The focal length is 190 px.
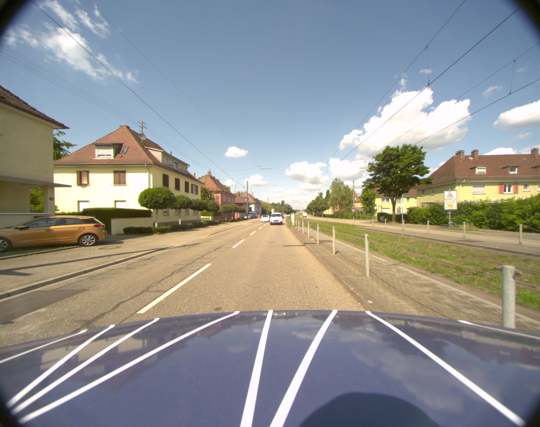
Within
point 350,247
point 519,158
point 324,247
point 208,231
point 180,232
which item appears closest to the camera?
point 324,247

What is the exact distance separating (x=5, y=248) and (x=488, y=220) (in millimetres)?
33781

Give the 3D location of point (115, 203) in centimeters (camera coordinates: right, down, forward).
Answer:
(-1599, -129, 1953)

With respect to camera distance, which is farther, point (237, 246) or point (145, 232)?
point (145, 232)

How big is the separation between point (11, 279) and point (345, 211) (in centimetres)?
6621

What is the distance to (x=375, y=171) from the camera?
30129 mm

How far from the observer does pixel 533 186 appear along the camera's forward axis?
88.2 feet

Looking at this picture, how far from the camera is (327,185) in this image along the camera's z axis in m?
52.4

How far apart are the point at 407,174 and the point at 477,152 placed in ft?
55.0

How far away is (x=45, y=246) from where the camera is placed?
825 cm

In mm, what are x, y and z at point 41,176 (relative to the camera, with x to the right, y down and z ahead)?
(-12398, -2128, 10221)

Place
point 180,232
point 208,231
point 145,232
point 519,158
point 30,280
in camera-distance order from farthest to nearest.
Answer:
point 519,158, point 208,231, point 180,232, point 145,232, point 30,280

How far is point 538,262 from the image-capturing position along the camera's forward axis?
6541 millimetres

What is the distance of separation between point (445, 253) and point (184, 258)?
11216mm

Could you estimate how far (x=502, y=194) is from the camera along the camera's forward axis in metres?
27.2

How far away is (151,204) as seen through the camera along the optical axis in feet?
50.0

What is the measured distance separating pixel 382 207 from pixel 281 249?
47.3 m

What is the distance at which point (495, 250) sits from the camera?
820cm

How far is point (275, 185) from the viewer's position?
2084 inches

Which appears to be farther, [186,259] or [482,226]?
[482,226]

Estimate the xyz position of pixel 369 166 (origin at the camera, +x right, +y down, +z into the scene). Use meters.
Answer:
(15.96, -8.05, 30.90)

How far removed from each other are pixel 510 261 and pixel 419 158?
74.8 ft
